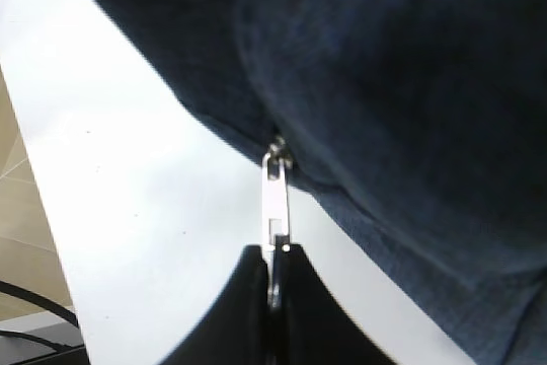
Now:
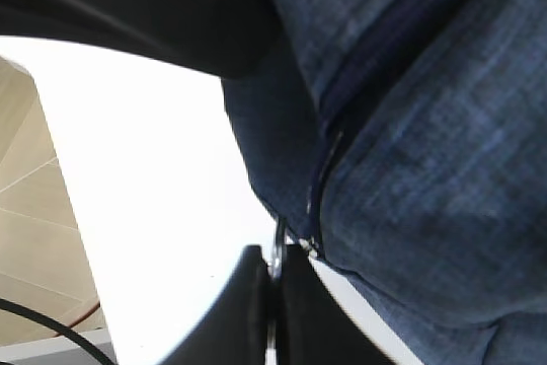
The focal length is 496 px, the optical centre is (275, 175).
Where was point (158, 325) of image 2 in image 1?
[125, 293]
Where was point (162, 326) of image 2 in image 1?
[129, 294]
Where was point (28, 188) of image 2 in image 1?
hidden
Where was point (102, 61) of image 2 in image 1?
out of view
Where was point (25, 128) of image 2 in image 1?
hidden
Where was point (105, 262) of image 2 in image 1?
[66, 224]
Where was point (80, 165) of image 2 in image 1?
[37, 117]
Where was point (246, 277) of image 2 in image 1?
on the gripper
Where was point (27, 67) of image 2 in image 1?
out of view
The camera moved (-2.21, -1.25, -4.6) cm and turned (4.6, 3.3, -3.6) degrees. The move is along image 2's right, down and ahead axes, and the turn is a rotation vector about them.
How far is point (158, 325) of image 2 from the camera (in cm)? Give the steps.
In image 1: (125, 293)
Lens distortion: small
Corrected for the turn = (125, 293) rotated by (-4.6, -3.3, 3.6) degrees = (81, 328)
Shift in x = 81 - 158 = -77 px
Pixels from centre = 81 - 275 = -194 px
Depth = (focal length · move right - pixels from centre · move ahead) / shift = (496 · (-2.21) - (-194) · (-4.6)) / (-77) = (-1096.16 - 892.4) / (-77) = -1988.56 / (-77) = 25.8 cm
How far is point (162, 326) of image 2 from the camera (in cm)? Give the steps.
In image 1: (129, 294)
Lens distortion: small
Corrected for the turn = (129, 294) rotated by (-4.6, -3.3, 3.6) degrees = (85, 329)
Shift in x = 85 - 162 = -77 px
Pixels from centre = 85 - 275 = -190 px
Depth = (focal length · move right - pixels from centre · move ahead) / shift = (496 · (-2.21) - (-190) · (-4.6)) / (-77) = (-1096.16 - 874) / (-77) = -1970.16 / (-77) = 25.6 cm
